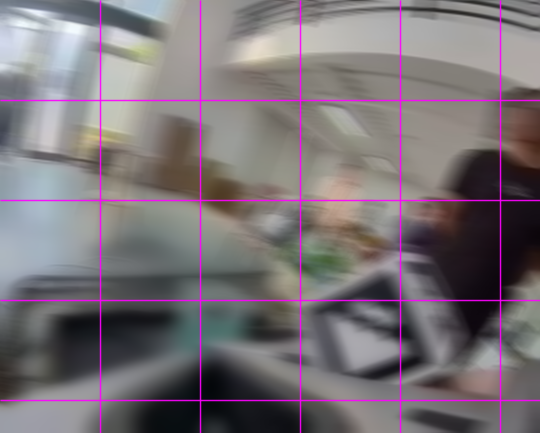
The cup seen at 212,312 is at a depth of 0.218 m.
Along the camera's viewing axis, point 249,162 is 4.781 m out.
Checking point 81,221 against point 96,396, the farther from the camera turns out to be point 81,221.
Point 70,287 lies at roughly 0.220 m from the camera.
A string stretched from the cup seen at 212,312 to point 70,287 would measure 0.229 m.
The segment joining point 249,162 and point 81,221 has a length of 3.739 m.
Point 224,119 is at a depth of 3.968 m.
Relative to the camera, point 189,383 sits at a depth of 0.070 m.
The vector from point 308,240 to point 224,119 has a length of 4.087 m.
